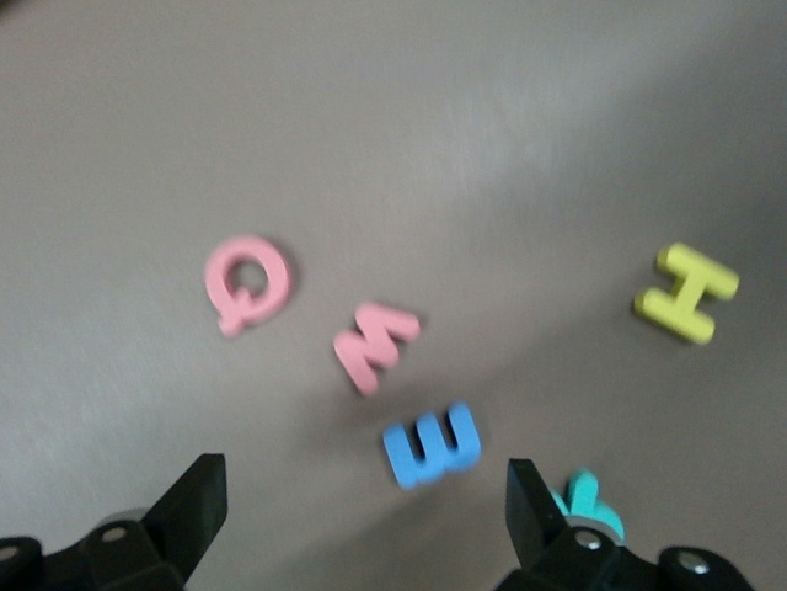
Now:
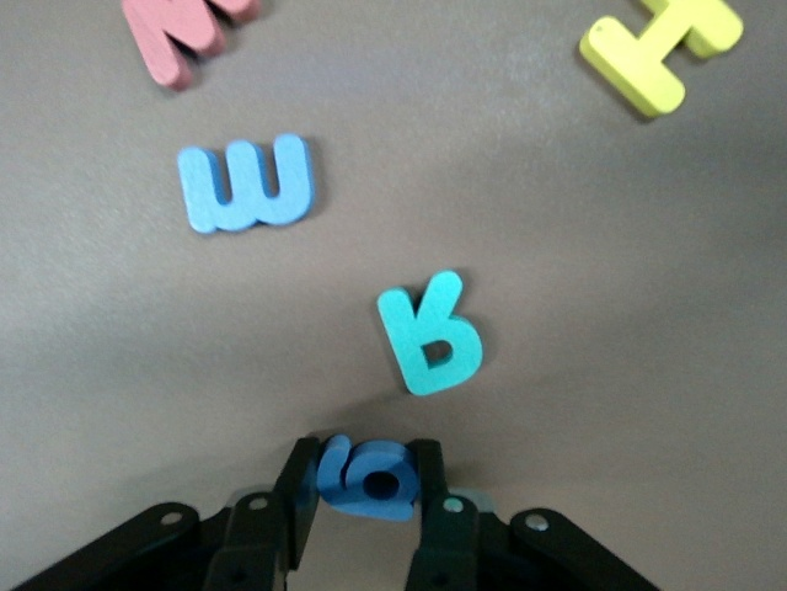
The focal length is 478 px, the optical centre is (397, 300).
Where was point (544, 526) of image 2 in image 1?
on the gripper
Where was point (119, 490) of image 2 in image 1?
out of view
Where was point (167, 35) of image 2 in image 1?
[367, 360]
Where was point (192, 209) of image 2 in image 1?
[399, 475]
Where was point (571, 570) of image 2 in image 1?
on the gripper
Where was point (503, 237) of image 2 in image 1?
[615, 439]
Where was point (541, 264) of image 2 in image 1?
[647, 451]
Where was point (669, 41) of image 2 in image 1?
[695, 296]
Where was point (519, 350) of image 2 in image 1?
[647, 518]
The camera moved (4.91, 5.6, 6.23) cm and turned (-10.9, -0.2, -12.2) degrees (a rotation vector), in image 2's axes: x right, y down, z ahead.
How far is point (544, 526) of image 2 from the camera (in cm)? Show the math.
In image 1: it moves with the camera, so can't triangulate
Depth by eye ≈ 10.7 cm
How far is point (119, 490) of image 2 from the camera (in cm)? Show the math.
In image 1: out of view, so can't triangulate
Depth by eye ≈ 16.0 cm
